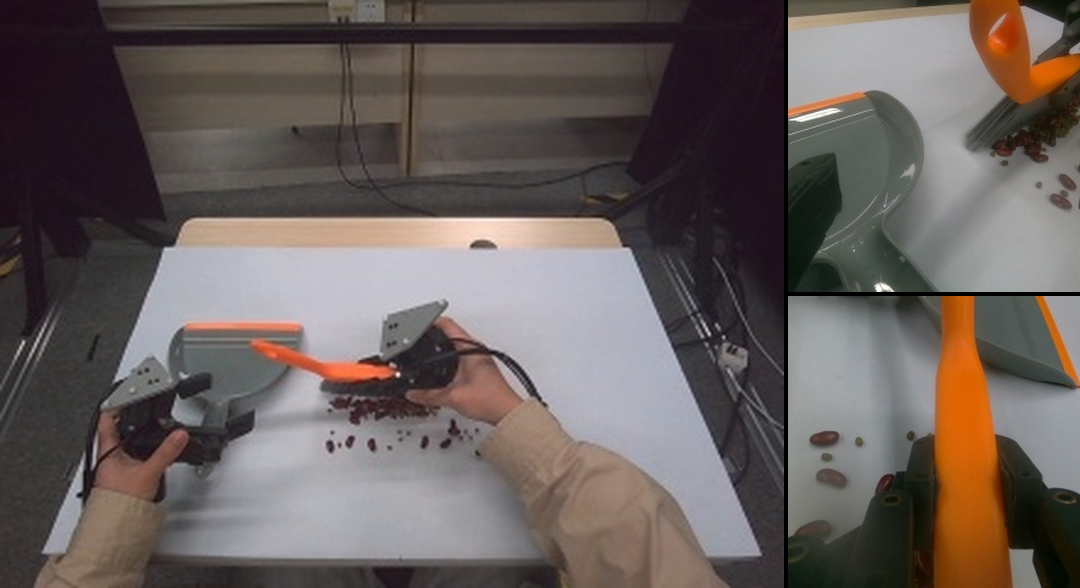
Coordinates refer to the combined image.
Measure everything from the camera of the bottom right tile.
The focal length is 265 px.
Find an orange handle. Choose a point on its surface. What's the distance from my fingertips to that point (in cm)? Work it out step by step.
Where the fingertips would meet: pixel (960, 457), depth ≈ 11.2 cm
Orange handle: pixel (966, 479), depth ≈ 8.1 cm
Forward = object depth - fingertip depth = 8.1 - 11.2 = -3.1 cm
Right of the fingertips ≈ -0.1 cm
Down from the fingertips ≈ 0.5 cm
Total distance = sqrt(forward^2 + right^2 + down^2) = sqrt((-3.1)^2 + (-0.1)^2 + 0.5^2) = 3.1 cm
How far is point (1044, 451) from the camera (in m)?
0.18
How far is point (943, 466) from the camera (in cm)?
8.6
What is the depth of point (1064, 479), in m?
0.18
